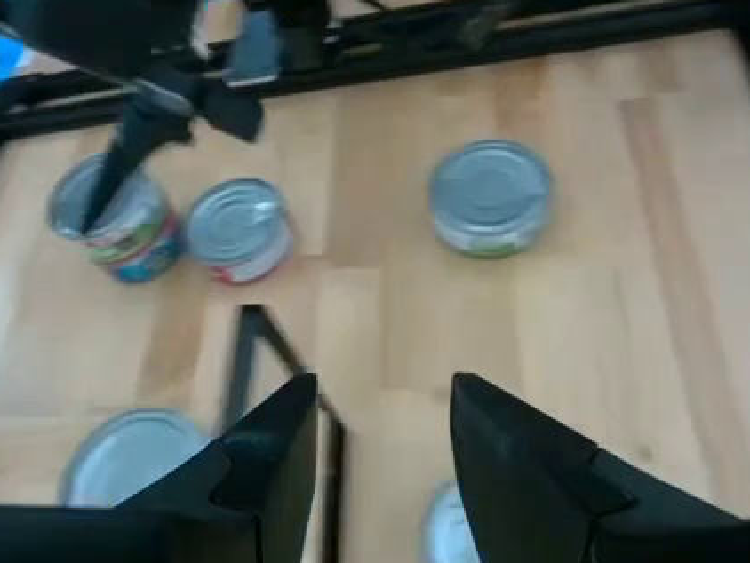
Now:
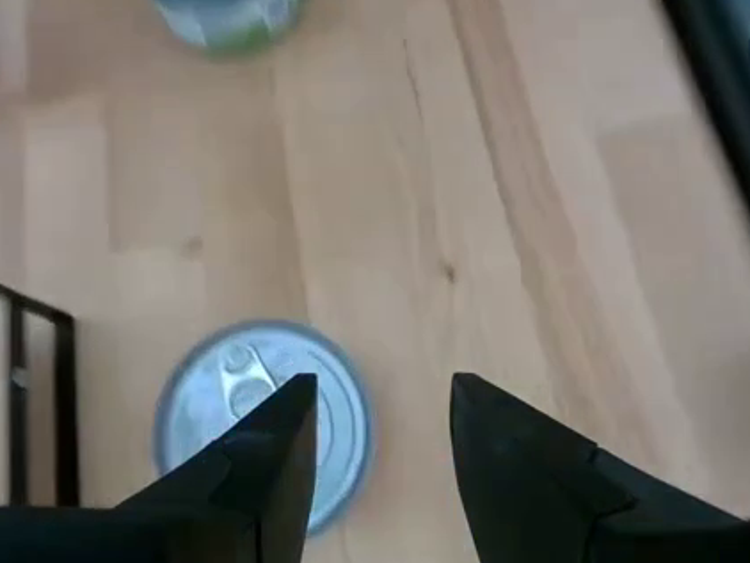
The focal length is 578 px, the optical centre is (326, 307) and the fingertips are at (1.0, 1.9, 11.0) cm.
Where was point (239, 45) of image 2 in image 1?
[490, 254]
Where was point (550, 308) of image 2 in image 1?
[727, 492]
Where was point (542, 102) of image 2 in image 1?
[728, 333]
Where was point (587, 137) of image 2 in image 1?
out of view
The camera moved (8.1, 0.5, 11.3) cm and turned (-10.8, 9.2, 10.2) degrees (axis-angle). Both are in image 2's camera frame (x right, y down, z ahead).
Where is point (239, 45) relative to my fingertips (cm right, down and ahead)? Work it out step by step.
Same point in image 1: (490, 254)
Lens distortion: small
Without the rotation = (490, 254) rotated by (10.8, -9.2, -10.2) degrees = (376, 124)
Parallax in x = 376 - 239 = 137 px
Pixels from centre = 376 - 326 = 50 px
Depth = (focal length · move right - pixels from centre · move ahead) / parallax = (578 · 8.1 - 50 · 11.3) / 137 = (4681.8 - 565) / 137 = 4116.8 / 137 = 30.0 cm
Right of the camera ≈ -4.6 cm
Down from the camera ≈ -13.8 cm
From the fingertips = (right, down, depth) - fingertips = (-4.6, -13.8, 30.0) - (1.0, 1.9, 11.0) = (-5.6, -15.7, 19.0) cm
If I closed now, would that point be between the fingertips? no
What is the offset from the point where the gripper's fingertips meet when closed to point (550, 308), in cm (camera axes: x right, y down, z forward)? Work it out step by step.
Same point in image 1: (727, 492)
Lens distortion: too large to triangulate
Estimated depth ≈ 24.0 cm
Right of the camera = (x - centre x) · depth / focal length = (550 - 326) · 24.0 / 578 = 9.3 cm
Down from the camera = (y - centre y) · depth / focal length = (308 - 307) · 24.0 / 578 = 0.0 cm
From the fingertips = (right, down, depth) - fingertips = (9.3, 0.0, 24.0) - (1.0, 1.9, 11.0) = (8.3, -1.9, 13.0) cm
If I closed now, would that point be between the fingertips? no
